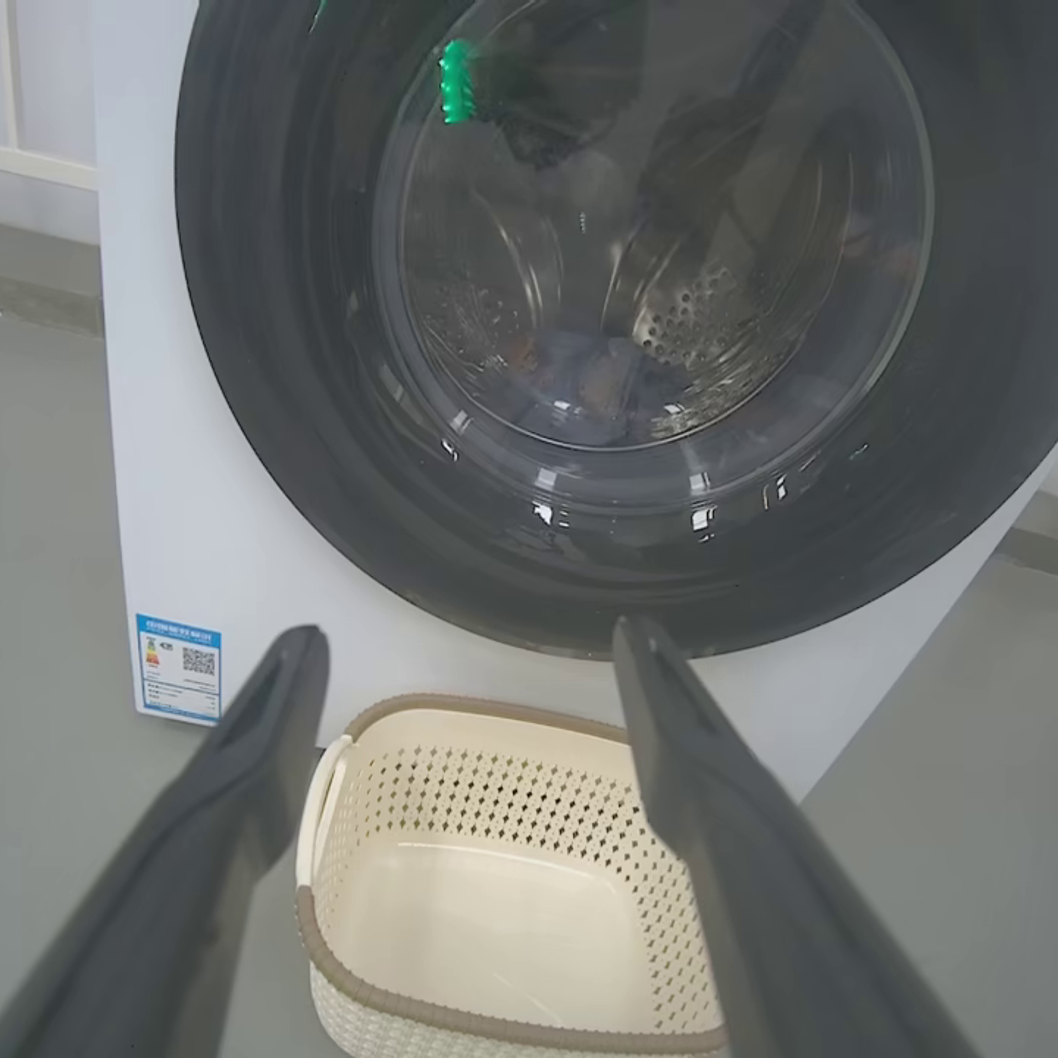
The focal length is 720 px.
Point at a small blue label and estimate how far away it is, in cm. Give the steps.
Location: (181, 651)
Edge pixels: (138, 669), (221, 669)
Apparent size = 221 − 138 = 83 px
Actual size ≈ 6.5 cm
Depth = focal length × actual size ÷ apparent size = 720 × 6.5 ÷ 83 = 56.4 cm
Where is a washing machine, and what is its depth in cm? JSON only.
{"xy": [632, 296], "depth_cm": 40.6}
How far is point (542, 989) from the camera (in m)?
0.483
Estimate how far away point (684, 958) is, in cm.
43.7
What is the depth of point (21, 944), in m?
0.422
